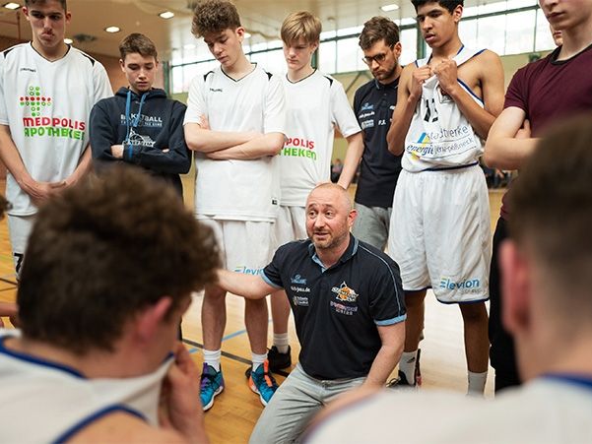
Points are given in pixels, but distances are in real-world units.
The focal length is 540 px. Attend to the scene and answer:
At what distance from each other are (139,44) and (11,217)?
4.06ft

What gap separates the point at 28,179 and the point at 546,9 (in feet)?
8.77

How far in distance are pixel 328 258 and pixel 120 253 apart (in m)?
1.70

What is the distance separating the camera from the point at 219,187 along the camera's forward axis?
3.02 meters

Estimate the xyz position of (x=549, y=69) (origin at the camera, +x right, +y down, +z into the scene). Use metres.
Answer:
(1.02, -0.62, 2.18)

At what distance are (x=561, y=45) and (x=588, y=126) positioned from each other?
1.78 meters

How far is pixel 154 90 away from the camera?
129 inches

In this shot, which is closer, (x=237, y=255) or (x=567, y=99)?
(x=567, y=99)

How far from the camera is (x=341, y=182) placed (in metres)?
3.29

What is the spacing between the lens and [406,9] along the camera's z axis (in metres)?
14.6

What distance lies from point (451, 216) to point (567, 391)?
88.4 inches

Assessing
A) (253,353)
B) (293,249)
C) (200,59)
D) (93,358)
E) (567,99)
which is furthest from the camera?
(200,59)

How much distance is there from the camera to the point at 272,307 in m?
3.45

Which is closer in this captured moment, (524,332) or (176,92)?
(524,332)

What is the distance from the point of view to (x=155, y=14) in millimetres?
14493

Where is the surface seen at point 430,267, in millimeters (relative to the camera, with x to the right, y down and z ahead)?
(713, 240, 2859)

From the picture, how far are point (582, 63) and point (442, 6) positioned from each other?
95cm

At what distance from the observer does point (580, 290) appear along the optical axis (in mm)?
649

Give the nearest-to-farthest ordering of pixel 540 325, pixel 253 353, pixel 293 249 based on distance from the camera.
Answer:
pixel 540 325
pixel 293 249
pixel 253 353

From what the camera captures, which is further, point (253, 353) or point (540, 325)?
point (253, 353)

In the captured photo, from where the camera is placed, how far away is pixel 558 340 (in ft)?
2.18

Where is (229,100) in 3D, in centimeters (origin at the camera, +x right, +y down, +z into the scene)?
(-39, -70, 311)

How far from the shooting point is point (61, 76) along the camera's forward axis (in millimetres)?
3119
